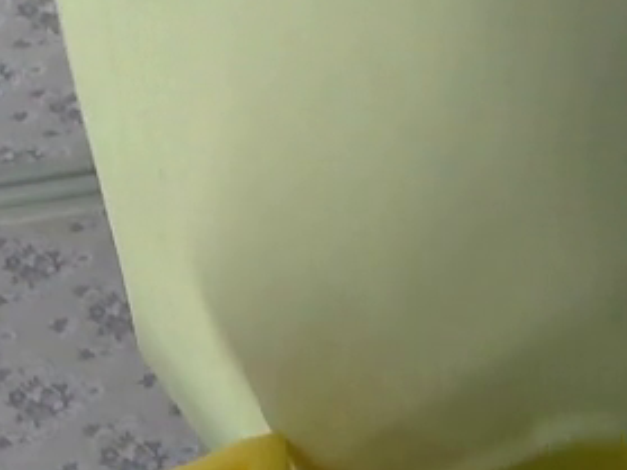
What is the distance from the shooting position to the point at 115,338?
718 mm

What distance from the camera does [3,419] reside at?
2.244 feet

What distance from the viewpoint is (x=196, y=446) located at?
0.682 meters

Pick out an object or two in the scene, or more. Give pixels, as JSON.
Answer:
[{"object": "paper box", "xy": [513, 7]}]

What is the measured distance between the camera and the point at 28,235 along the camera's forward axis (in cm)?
75.6

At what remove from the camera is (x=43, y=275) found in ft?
2.426
